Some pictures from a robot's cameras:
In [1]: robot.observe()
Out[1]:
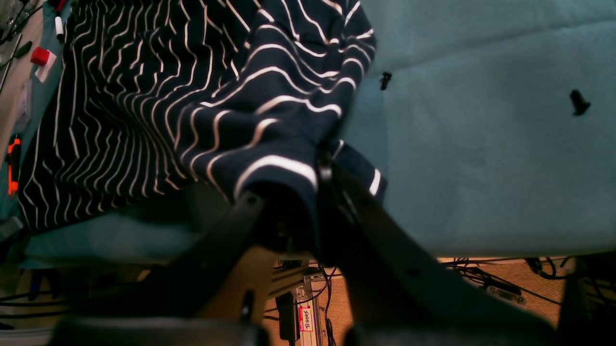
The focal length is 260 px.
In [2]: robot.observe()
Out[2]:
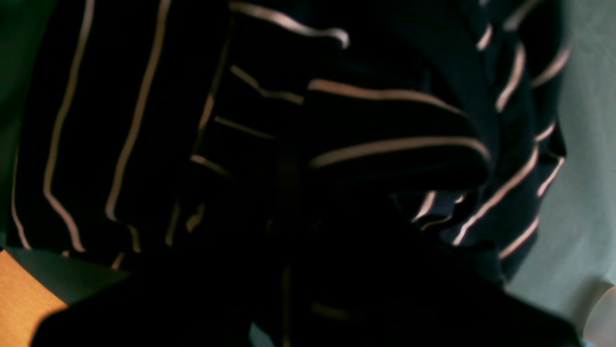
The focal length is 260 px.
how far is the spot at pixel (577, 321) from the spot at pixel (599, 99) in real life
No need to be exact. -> The 3D distance between the spot at pixel (599, 99) and the spot at pixel (577, 321) comes to 0.24 m.
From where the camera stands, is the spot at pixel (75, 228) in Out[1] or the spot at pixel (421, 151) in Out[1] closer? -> Between the spot at pixel (75, 228) in Out[1] and the spot at pixel (421, 151) in Out[1], the one that comes first in depth is the spot at pixel (421, 151) in Out[1].
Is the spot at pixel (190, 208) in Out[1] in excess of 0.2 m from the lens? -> Yes
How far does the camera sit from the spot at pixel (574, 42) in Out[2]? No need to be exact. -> In camera coordinates, the spot at pixel (574, 42) in Out[2] has a depth of 0.19 m.
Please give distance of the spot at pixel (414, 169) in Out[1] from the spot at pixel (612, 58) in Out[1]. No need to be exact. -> The distance from the spot at pixel (414, 169) in Out[1] to the spot at pixel (612, 58) in Out[1] is 0.17 m.
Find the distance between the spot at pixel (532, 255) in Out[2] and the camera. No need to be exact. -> In camera coordinates, the spot at pixel (532, 255) in Out[2] has a depth of 0.24 m.
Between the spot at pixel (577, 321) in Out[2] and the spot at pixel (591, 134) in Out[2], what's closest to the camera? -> Of the spot at pixel (577, 321) in Out[2] and the spot at pixel (591, 134) in Out[2], the camera is closer to the spot at pixel (591, 134) in Out[2].
